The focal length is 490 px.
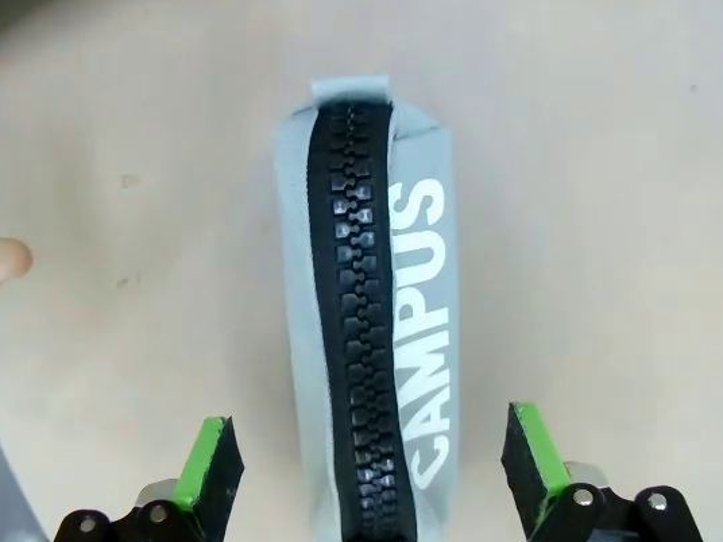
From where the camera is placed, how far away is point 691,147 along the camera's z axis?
232 millimetres

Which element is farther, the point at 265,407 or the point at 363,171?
the point at 265,407

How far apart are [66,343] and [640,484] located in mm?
386

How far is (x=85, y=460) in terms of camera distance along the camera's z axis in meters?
0.282

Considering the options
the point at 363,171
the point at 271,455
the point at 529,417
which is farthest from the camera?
the point at 271,455

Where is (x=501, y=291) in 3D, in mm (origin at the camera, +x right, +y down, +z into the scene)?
(74, 11, 251)

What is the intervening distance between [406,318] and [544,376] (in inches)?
3.91

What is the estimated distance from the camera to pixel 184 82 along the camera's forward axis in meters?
0.241

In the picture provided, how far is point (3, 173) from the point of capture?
0.254 meters

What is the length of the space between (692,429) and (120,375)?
369mm

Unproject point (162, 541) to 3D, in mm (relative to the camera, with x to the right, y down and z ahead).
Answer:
(-40, 55, 84)

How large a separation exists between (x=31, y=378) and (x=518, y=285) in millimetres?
315

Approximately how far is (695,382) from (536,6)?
24.3 cm

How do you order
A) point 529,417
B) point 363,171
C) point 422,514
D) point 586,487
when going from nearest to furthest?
point 586,487
point 529,417
point 363,171
point 422,514

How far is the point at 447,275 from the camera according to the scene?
0.745 ft

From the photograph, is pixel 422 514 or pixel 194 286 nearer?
pixel 422 514

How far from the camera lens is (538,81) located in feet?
0.762

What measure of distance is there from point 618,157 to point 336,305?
180mm

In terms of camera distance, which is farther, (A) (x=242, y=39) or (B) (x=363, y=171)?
(A) (x=242, y=39)

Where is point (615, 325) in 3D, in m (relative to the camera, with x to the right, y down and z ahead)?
(0.144, 0.030, 0.251)

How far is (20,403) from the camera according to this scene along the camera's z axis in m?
0.279

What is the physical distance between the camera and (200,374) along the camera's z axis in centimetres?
26.8

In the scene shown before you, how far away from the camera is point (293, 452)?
27.0cm
